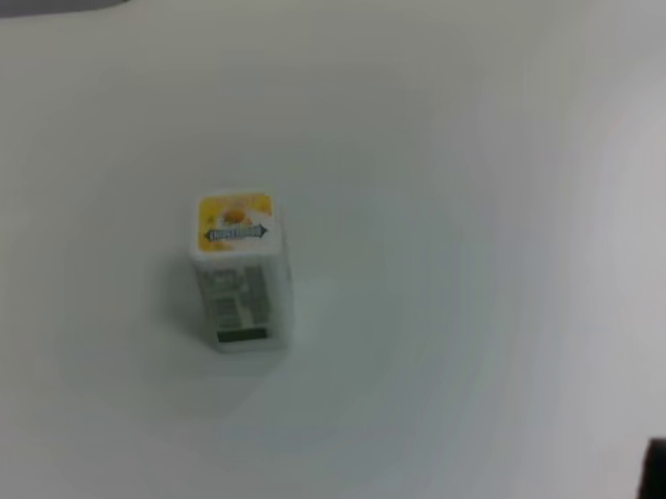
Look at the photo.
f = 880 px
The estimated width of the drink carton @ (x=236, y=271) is 4.3 cm.
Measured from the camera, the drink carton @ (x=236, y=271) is 39.0 cm away.
